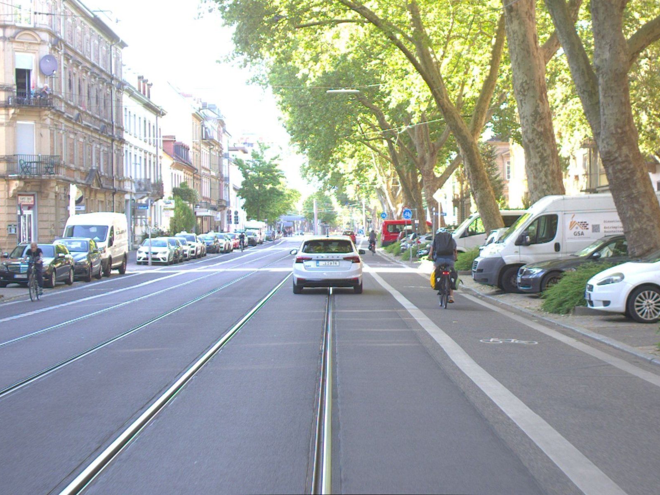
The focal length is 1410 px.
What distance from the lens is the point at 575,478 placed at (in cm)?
886

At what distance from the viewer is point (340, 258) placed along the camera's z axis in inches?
1324

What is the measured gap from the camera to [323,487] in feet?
27.6

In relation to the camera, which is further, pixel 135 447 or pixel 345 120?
pixel 345 120

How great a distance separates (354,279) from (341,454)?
23.9m

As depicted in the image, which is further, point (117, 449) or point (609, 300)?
point (609, 300)

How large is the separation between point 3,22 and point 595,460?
68119mm

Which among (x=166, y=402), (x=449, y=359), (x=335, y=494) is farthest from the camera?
(x=449, y=359)

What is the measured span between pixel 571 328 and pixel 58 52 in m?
56.5

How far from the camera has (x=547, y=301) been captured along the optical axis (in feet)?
103

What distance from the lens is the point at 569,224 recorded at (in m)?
34.7

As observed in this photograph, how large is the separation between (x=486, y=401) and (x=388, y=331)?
344 inches

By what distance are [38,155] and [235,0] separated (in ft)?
106

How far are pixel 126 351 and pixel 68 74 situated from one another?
62.2 metres

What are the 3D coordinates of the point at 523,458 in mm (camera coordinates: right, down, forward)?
(1312, 1421, 9585)

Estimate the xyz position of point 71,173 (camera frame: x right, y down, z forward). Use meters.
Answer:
(-13.65, -3.86, 74.69)

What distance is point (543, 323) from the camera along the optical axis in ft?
80.8

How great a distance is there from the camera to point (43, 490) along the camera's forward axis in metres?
8.45

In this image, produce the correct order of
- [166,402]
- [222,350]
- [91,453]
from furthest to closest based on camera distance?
[222,350], [166,402], [91,453]

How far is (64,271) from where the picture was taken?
44.8 meters

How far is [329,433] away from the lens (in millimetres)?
10775

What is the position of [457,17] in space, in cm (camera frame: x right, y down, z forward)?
(543, -974, 5997)
